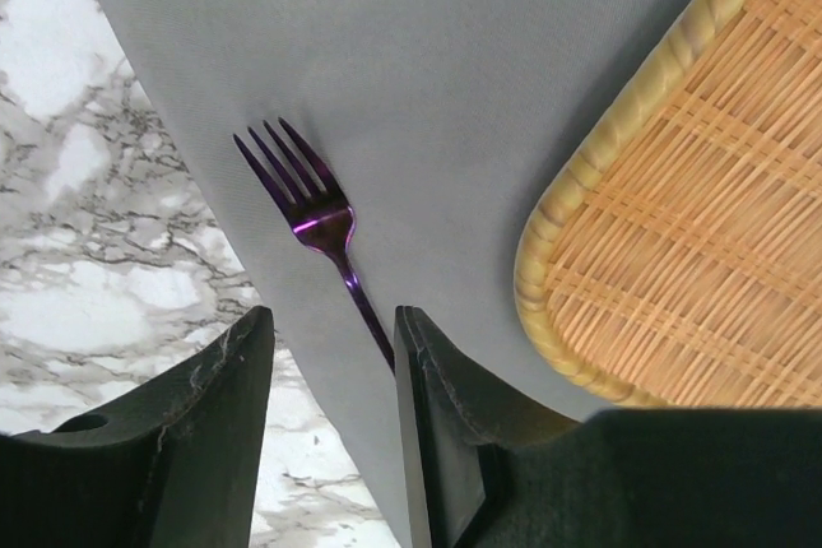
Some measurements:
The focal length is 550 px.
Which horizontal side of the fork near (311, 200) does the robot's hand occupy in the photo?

right

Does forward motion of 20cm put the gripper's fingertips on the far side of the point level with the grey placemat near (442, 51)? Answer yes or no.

Yes.

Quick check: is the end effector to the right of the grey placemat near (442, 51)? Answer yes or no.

No.

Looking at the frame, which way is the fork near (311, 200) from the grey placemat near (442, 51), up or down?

down

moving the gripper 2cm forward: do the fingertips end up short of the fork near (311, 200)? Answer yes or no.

Yes.

